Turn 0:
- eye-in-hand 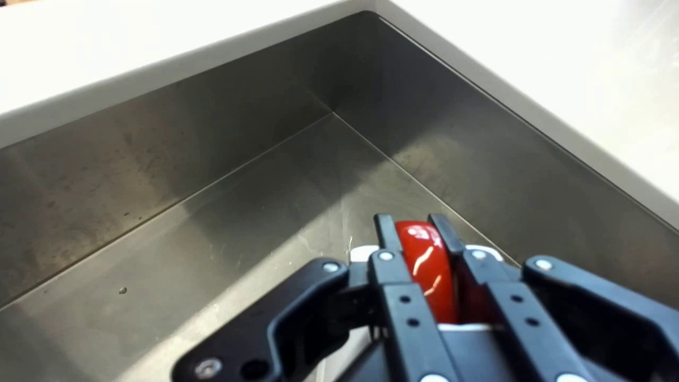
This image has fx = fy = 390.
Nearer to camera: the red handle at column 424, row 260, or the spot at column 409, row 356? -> spot at column 409, row 356
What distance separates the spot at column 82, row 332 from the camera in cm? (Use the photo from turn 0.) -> 29.7
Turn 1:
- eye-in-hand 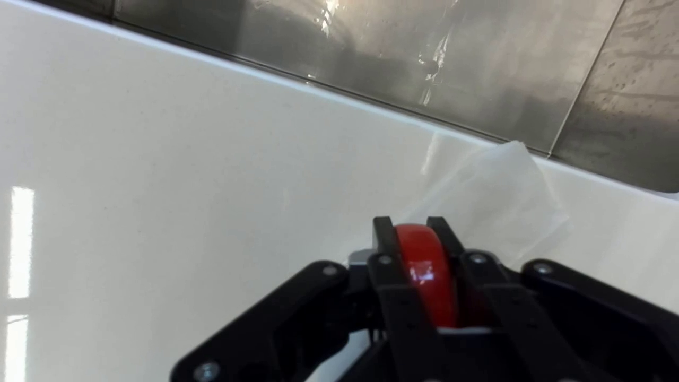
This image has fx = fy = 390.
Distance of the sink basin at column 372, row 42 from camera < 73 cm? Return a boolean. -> True
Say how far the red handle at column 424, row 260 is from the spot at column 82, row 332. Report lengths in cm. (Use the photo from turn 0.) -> 29.0
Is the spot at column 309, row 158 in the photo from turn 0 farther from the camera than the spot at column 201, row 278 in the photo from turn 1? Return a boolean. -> True
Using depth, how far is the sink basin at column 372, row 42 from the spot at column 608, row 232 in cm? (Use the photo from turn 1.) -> 23.6
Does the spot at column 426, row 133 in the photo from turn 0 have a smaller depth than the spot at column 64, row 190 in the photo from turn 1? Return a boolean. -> False
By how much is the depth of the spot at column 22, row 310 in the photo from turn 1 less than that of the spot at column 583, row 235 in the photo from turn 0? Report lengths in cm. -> 16.0
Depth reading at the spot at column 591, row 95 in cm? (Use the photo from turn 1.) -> 36.6
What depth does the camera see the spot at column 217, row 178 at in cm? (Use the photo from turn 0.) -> 40.4
